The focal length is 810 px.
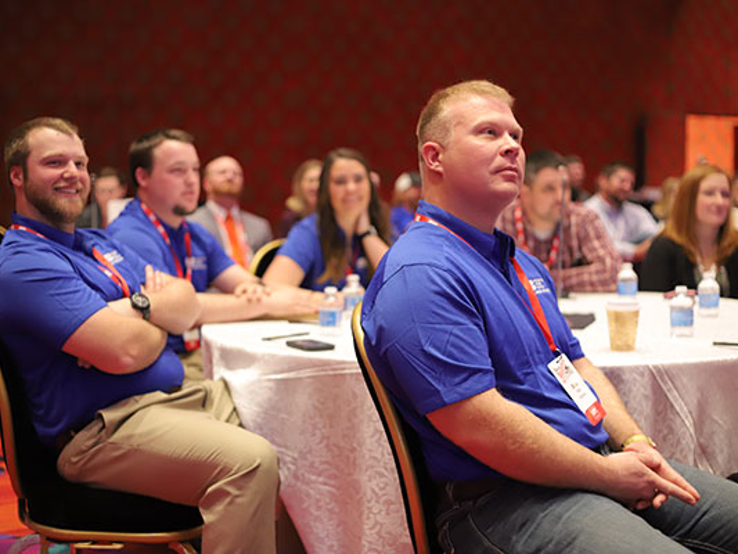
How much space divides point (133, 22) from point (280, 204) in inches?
86.8

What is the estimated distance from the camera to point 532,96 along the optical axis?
31.7ft

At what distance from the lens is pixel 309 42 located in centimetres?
840

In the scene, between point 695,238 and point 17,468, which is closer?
point 17,468

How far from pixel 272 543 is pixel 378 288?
2.58ft

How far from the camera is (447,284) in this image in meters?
1.38

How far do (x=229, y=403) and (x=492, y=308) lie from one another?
1.09 m

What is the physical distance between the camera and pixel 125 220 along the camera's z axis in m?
3.10

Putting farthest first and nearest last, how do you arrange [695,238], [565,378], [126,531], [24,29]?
1. [24,29]
2. [695,238]
3. [126,531]
4. [565,378]

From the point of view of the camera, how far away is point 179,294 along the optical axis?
7.55ft

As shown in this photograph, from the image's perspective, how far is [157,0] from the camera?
7705 mm

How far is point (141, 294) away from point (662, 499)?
4.69 ft

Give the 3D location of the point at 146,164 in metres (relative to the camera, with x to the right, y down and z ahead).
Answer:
(-0.87, -0.44, 3.19)

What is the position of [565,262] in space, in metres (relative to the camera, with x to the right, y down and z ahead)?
(0.87, -0.06, 3.59)

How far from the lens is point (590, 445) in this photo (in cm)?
150

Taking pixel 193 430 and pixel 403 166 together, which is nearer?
pixel 193 430

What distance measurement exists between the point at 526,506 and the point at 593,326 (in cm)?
133

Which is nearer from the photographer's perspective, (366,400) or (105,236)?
(366,400)

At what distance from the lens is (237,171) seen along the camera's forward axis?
654cm

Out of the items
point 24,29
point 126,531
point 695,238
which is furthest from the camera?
point 24,29

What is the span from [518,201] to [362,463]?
6.03 feet

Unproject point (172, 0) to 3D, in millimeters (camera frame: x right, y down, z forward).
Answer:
(-1869, -2627, 7774)

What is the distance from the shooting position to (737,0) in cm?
1018
